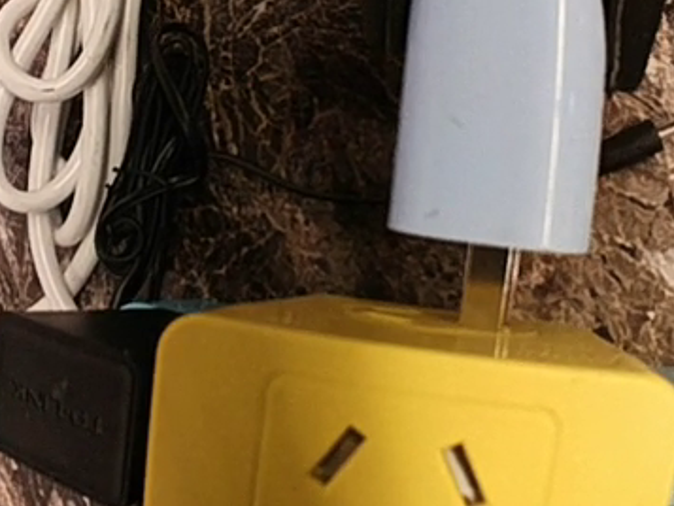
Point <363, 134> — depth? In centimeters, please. Approx. 16.4 centimeters
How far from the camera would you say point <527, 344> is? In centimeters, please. Approx. 7.7 centimeters
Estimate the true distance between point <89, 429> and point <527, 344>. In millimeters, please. Approx. 65 millimeters
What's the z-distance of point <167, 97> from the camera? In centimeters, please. Approx. 16.7 centimeters
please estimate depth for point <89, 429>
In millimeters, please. Approx. 93 millimeters
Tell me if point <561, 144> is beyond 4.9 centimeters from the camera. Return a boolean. True
